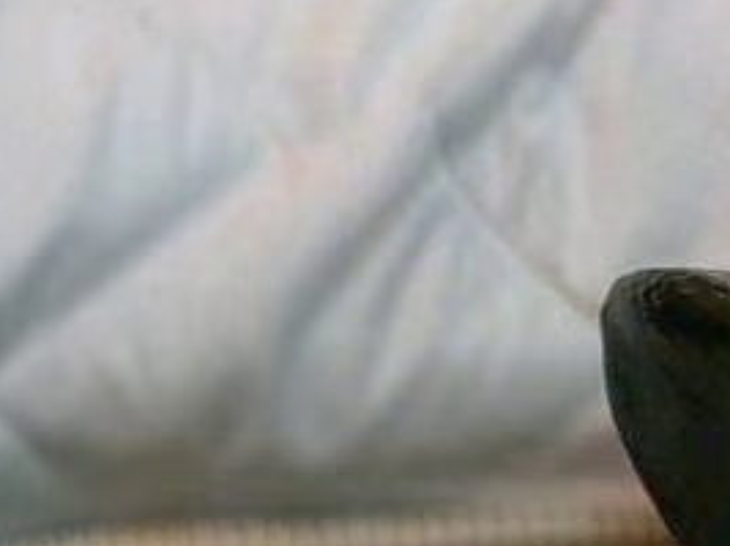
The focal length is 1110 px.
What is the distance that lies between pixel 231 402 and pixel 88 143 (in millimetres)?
65

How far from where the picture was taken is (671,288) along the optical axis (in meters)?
0.101

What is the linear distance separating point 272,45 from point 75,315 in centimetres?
7.5

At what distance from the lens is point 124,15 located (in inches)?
9.48

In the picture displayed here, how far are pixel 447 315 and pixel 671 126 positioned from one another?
0.071 metres

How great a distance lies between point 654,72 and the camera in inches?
10.78

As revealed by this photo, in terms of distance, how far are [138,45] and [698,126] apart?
13.2 cm

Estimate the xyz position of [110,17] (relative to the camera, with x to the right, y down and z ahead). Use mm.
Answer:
(-57, -57, 240)

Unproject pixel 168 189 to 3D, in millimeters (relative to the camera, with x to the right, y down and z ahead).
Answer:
(-42, -18, 234)

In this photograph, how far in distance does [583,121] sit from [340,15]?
0.062 meters

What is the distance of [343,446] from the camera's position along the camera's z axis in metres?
0.258

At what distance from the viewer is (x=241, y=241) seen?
23.7 cm

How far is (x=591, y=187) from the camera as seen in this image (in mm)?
266

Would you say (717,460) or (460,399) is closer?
(717,460)

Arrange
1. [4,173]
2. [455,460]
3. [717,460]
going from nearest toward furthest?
[717,460], [4,173], [455,460]

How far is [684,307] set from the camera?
0.097m

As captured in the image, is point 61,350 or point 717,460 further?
point 61,350

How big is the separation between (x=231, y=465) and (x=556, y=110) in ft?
0.364

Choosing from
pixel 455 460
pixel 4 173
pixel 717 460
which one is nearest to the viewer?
pixel 717 460

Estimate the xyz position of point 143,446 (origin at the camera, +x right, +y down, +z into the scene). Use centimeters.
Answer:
(-5.0, 3.9, 24.5)

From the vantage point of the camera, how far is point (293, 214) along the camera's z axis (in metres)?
0.240

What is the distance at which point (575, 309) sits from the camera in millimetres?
265
